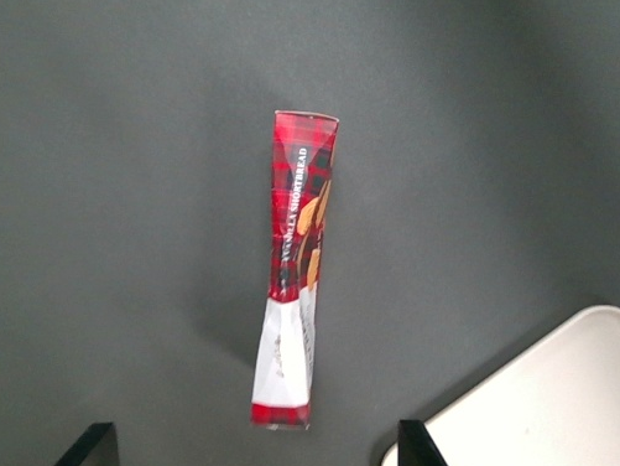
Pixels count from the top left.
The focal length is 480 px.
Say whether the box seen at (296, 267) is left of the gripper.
No

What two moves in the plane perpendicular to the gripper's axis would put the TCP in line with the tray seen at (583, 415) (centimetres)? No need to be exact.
Right 28 cm and down 12 cm

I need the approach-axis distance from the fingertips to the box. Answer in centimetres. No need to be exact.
15 cm

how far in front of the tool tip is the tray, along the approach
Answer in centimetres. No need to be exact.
25 cm

